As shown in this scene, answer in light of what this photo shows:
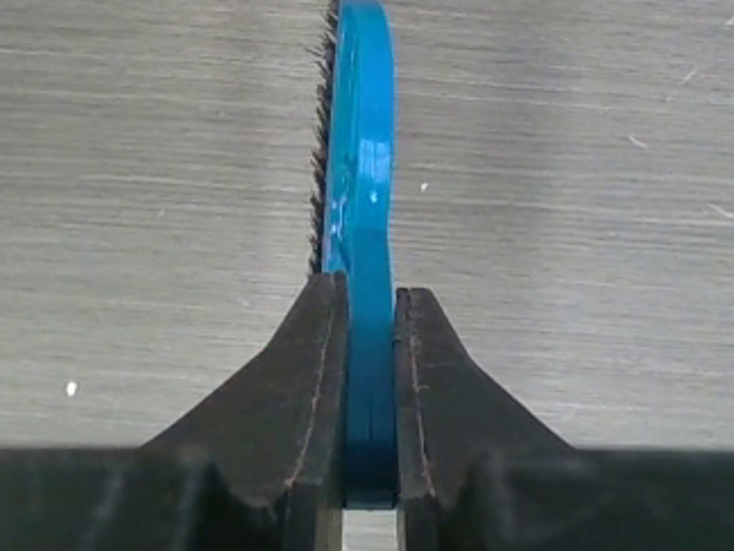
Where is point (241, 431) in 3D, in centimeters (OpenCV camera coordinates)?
(-1.2, 1.5, 8.8)

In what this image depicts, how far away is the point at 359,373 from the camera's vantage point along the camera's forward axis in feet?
0.41

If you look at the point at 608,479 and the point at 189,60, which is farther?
the point at 189,60

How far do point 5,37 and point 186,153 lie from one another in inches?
3.69

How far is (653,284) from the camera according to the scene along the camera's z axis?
38.2cm

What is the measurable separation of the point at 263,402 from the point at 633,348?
31.4 centimetres

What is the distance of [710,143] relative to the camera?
0.38 m

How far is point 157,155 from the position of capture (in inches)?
14.97

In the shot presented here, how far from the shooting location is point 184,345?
1.256 ft

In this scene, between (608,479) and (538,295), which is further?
(538,295)

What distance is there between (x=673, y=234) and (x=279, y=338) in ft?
0.99

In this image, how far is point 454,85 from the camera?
380 millimetres

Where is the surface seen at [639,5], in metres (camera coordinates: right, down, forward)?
(0.120, -0.119, 0.379)

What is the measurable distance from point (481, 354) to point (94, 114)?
7.70 inches

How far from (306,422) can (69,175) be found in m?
0.32

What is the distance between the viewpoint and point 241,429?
8.9 centimetres

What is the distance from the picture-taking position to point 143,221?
0.38 m

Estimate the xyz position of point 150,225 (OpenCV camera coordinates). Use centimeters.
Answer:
(-9.2, -2.2, 38.1)

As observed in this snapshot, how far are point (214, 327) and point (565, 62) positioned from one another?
0.19 meters

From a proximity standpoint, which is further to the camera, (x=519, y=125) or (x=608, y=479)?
(x=519, y=125)

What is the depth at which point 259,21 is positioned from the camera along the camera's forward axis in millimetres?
379
